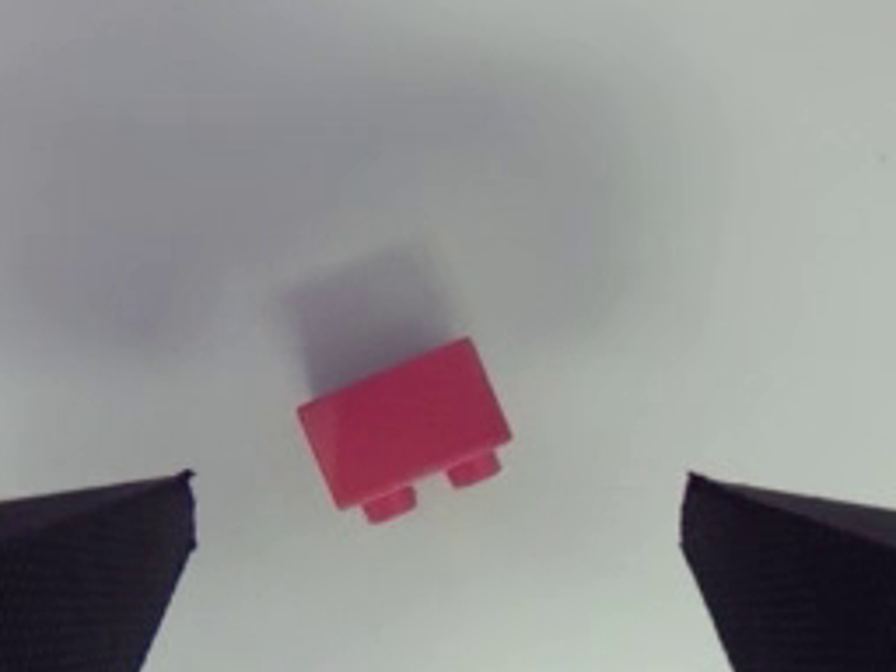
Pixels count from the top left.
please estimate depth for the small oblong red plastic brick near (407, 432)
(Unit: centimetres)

12.9 centimetres

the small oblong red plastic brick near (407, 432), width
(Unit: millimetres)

20 millimetres

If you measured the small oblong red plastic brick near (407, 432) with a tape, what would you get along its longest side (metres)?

0.032 metres

